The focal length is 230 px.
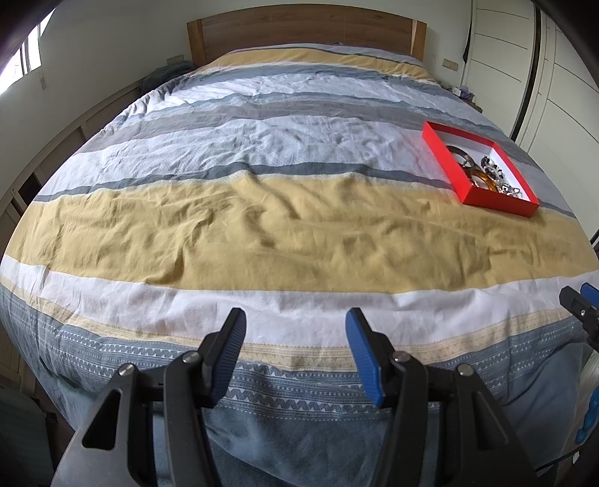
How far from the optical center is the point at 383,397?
2.42 inches

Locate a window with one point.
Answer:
[23, 67]

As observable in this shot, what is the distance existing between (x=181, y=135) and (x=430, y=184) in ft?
1.58

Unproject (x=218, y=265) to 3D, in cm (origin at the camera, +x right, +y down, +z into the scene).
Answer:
(-7.3, 1.2, 20.5)

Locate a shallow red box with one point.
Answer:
(498, 200)

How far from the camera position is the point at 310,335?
0.16m

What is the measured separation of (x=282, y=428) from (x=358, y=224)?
0.20 meters

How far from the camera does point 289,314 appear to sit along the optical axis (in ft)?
0.59

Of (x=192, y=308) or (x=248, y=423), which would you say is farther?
(x=192, y=308)

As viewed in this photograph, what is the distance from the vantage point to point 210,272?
8.00 inches

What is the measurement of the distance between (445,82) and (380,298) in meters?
2.25

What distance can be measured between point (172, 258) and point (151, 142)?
368 mm

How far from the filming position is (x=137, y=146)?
393 millimetres

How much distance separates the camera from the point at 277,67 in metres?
0.87

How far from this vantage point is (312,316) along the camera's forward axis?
0.18 metres

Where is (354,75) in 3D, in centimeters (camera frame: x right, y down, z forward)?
(25.8, -79.0, 78.1)

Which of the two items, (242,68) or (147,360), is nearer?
(147,360)

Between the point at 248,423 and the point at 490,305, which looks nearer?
the point at 248,423

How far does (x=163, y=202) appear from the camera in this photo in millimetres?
269
